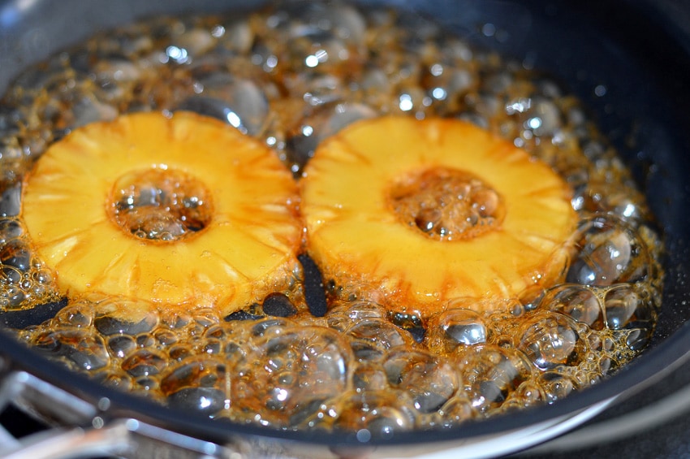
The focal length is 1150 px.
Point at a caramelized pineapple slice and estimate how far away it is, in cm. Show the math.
Position in the image: (164, 212)
Edge pixels: (25, 195), (300, 229)
Size in pixels = sqrt((300 - 25)^2 + (229 - 195)^2) = 277 px
Real size ≈ 8.4 cm
Depth = focal length * real size / size in pixels = 1150 * 8.4 / 277 = 34.9 cm
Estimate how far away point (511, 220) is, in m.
0.356
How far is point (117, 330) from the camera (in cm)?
32.6
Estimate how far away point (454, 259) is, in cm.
34.4
